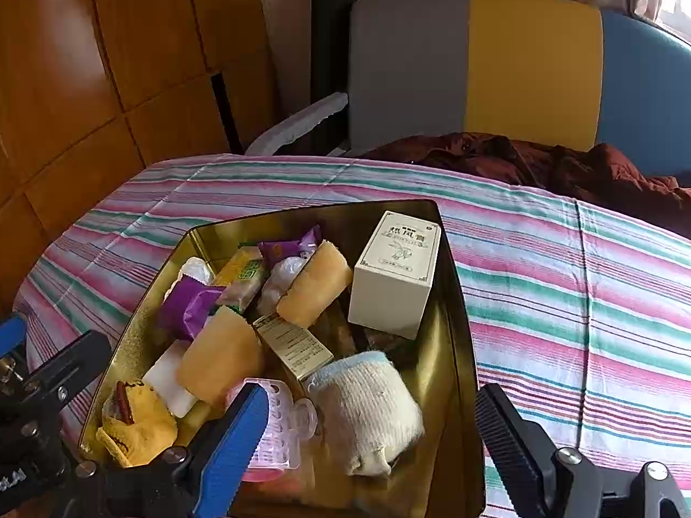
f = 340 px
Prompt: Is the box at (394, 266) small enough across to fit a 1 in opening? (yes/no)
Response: No

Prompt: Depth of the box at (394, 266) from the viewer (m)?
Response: The depth is 0.219 m.

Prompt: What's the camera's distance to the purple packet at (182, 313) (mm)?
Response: The purple packet at (182, 313) sits about 246 mm away.

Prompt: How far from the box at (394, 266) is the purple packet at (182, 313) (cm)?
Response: roughly 17.6 cm

